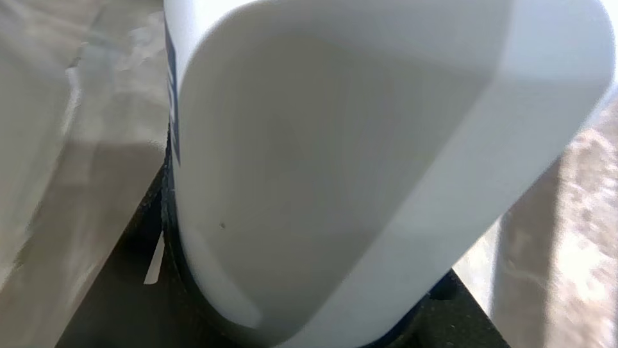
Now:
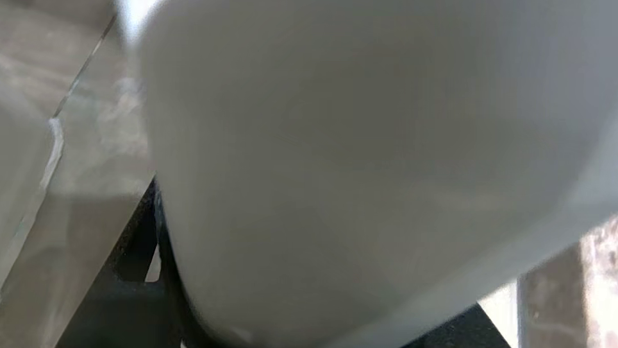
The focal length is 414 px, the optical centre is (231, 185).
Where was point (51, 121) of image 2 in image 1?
[69, 71]
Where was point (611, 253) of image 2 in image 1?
[585, 211]
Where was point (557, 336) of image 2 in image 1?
[525, 282]
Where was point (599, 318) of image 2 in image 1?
[563, 268]
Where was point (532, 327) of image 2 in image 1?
[506, 274]
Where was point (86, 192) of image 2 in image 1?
[103, 139]
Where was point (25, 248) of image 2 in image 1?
[49, 189]
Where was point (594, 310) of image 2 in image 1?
[561, 261]
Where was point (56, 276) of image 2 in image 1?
[78, 215]
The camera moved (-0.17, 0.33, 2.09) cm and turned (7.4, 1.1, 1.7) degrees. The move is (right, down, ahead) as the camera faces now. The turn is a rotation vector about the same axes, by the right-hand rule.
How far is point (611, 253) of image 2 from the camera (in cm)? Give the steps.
Same point in image 1: (585, 211)
Lens distortion: too large to triangulate
Depth ≈ 23.8 cm
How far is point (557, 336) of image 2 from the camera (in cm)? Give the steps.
Same point in image 1: (525, 282)
Lens distortion: small
Corrected for the turn = (525, 282) rotated by (-7.4, -1.1, -1.7) degrees = (528, 330)
Disparity in x = 528 - 557 = -29 px
Pixels from centre = 528 - 231 = 297 px
Depth = (focal length · move right - pixels from centre · move ahead) / disparity = (414 · (-0.17) - 297 · 2.09) / (-29) = (-70.38 - 620.73) / (-29) = -691.11 / (-29) = 23.8 cm
